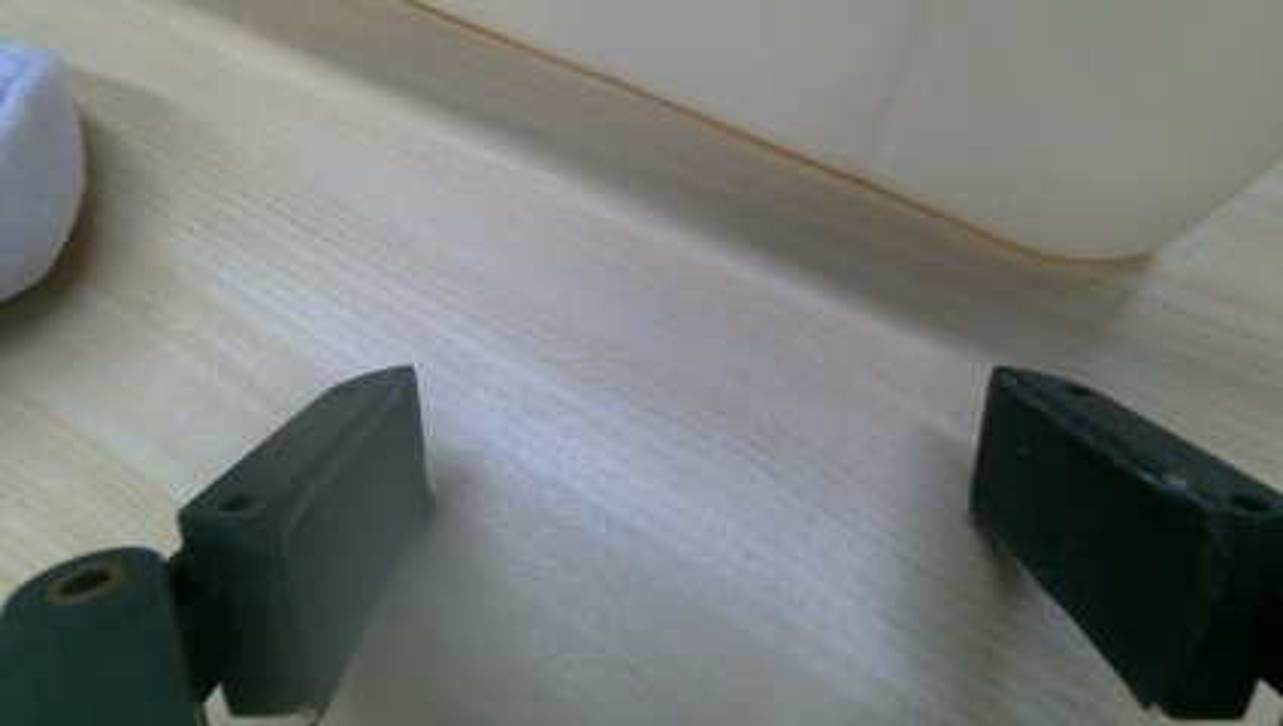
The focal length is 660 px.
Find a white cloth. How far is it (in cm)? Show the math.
Pixel: (40, 158)
Opposite edges: (42, 52), (42, 276)
Apparent size = 276 - 52 = 224 px
Actual size ≈ 3.9 cm
Depth = focal length · actual size / apparent size = 660 · 3.9 / 224 = 11.5 cm
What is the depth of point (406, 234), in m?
0.124
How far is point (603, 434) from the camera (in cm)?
10.5
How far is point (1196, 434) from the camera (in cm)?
10.4
